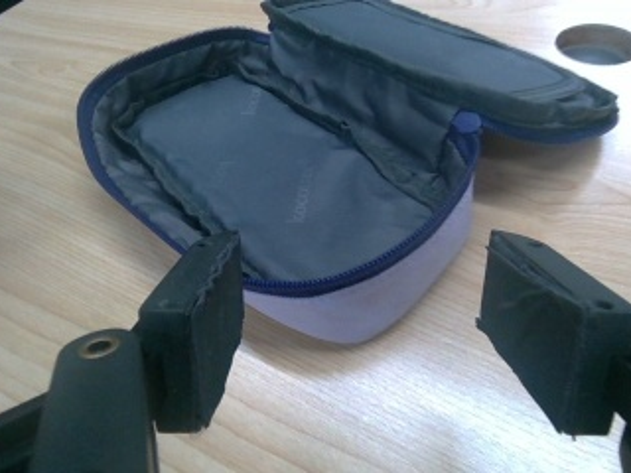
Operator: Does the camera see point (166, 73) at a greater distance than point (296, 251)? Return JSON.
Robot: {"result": true}
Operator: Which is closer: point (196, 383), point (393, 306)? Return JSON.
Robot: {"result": "point (196, 383)"}
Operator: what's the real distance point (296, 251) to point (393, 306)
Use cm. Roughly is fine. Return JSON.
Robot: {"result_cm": 6}
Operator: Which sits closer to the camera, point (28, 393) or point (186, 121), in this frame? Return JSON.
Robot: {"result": "point (28, 393)"}
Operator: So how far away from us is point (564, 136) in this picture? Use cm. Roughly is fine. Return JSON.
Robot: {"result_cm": 18}
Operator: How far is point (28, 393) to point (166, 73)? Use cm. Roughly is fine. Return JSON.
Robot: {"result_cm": 19}
